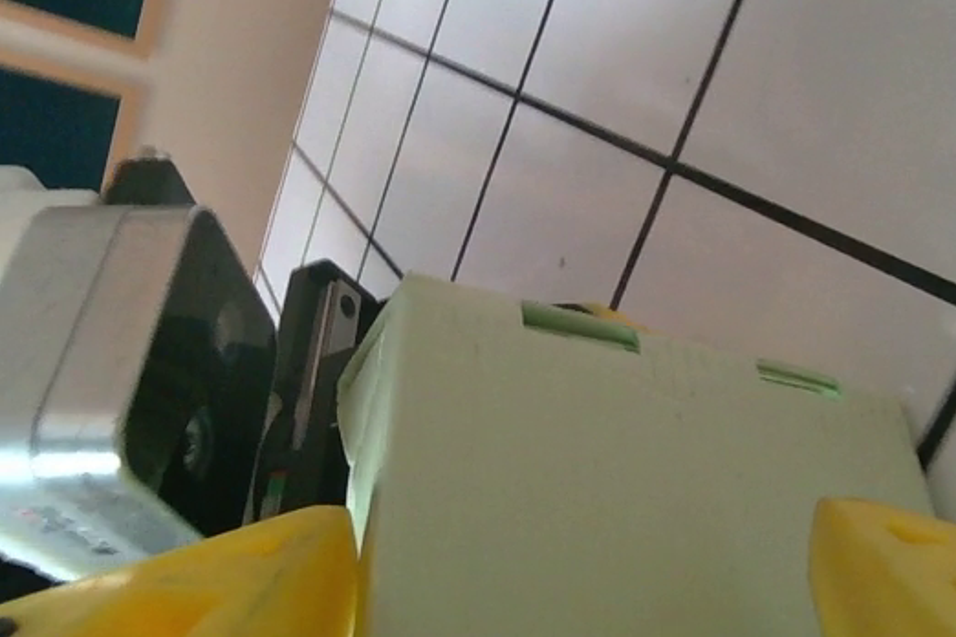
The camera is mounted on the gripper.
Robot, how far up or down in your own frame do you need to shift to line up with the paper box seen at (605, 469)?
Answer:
0.3 centimetres up
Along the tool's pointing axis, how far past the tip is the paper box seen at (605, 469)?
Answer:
1.0 centimetres
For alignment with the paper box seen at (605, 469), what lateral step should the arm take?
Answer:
0.3 centimetres to the right
